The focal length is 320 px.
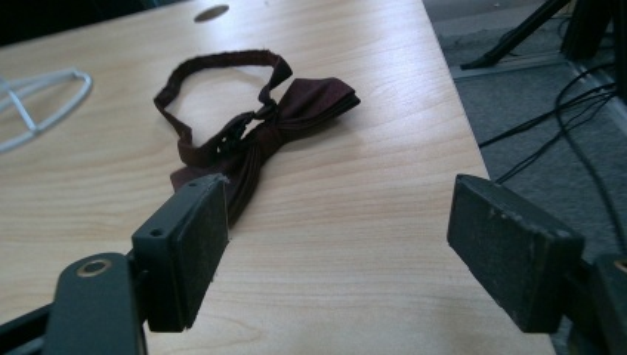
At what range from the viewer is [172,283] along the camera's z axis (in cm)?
6.8

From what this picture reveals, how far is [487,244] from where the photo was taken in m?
0.081

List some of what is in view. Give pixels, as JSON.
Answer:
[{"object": "dark red bow tie", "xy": [255, 133]}]

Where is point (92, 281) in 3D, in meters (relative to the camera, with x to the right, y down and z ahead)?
(-0.041, 0.019, 0.059)

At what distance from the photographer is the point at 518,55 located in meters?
1.271

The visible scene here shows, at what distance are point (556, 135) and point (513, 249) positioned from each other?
1.182 m

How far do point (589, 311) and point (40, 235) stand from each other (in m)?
0.270

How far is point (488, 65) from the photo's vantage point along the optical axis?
4.179 feet

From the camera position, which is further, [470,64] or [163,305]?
[470,64]

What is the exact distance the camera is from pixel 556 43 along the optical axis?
1242 mm

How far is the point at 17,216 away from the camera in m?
0.225

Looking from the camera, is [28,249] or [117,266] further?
[28,249]

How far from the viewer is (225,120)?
240 mm

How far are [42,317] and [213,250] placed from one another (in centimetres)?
3.7

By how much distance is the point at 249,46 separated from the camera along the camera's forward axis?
31.7cm

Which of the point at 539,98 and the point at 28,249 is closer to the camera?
the point at 28,249

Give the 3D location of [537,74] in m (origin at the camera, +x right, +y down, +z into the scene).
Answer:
(0.839, -0.383, 1.191)

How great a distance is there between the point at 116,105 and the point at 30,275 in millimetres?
175
